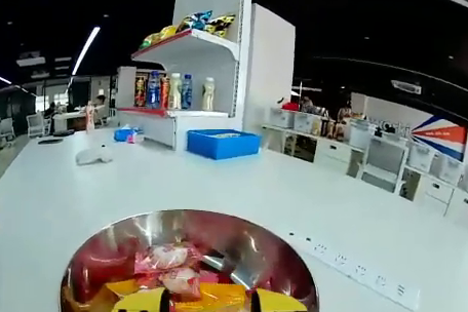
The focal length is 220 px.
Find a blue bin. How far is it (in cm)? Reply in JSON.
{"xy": [223, 143], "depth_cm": 79.1}
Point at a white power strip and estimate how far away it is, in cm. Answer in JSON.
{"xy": [355, 274], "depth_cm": 26.1}
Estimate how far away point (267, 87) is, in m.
2.69
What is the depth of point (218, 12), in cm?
93.2
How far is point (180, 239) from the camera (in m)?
0.23
